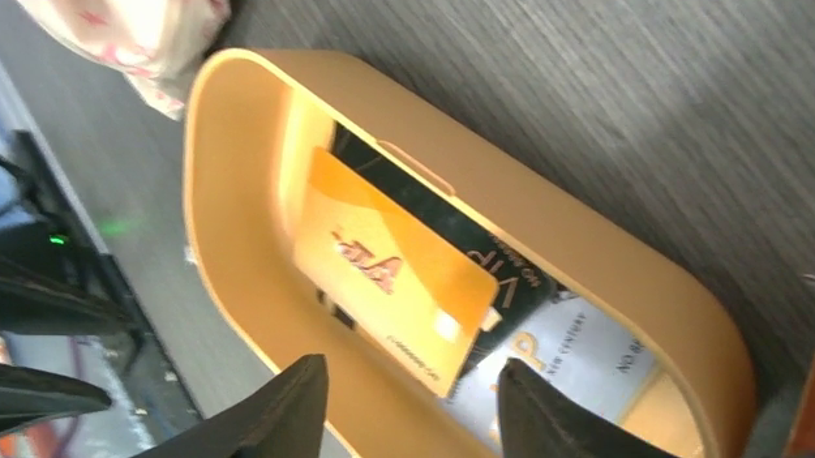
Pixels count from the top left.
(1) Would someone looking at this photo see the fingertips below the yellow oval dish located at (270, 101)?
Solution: yes
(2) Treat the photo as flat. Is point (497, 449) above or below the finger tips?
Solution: below
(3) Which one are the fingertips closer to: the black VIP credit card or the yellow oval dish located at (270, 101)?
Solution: the black VIP credit card
